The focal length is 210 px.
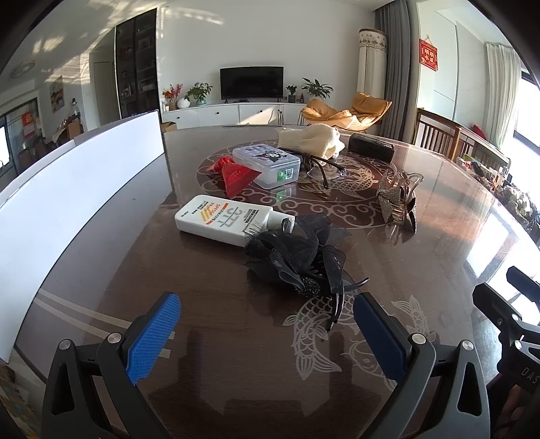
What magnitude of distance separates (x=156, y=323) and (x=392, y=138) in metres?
2.96

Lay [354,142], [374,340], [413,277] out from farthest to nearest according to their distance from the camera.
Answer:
[354,142] → [413,277] → [374,340]

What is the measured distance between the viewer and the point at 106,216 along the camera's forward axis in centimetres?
22.5

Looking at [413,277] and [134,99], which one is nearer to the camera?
[413,277]

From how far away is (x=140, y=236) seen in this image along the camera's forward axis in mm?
195

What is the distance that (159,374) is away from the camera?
9.6 cm

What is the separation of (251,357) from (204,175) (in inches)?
10.58

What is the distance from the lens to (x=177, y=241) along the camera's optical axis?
0.620ft

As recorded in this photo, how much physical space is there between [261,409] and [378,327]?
78 mm

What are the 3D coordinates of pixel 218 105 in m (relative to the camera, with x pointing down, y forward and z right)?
(-1.816, 2.489, -0.658)

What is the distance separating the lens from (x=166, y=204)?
0.791 feet

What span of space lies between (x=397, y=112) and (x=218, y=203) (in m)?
2.83

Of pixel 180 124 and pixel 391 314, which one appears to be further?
pixel 180 124

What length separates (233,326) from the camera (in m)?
0.13

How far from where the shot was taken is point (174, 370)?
100 mm

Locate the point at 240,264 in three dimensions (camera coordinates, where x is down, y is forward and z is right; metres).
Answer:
(0.025, 0.170, -0.021)

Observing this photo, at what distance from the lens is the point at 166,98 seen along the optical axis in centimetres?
249.9

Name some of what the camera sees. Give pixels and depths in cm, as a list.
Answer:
- worktop (438,243): 18.8 cm
